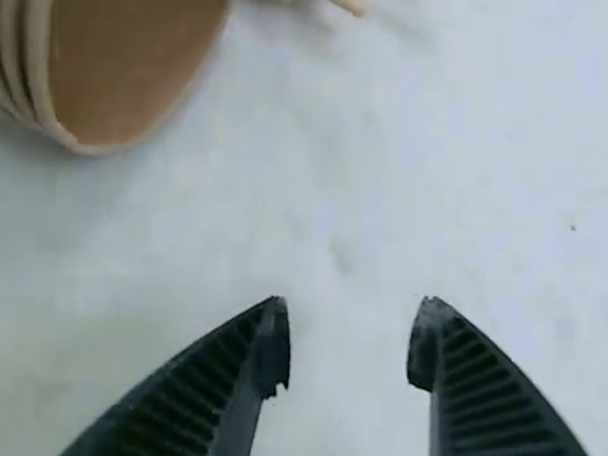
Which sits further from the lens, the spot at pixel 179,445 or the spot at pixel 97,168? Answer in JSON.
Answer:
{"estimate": "spot at pixel 97,168"}
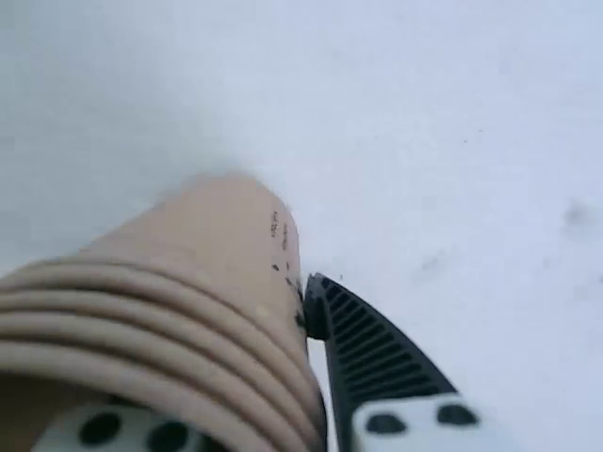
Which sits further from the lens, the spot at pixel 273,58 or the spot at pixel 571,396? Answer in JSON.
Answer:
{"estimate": "spot at pixel 571,396"}
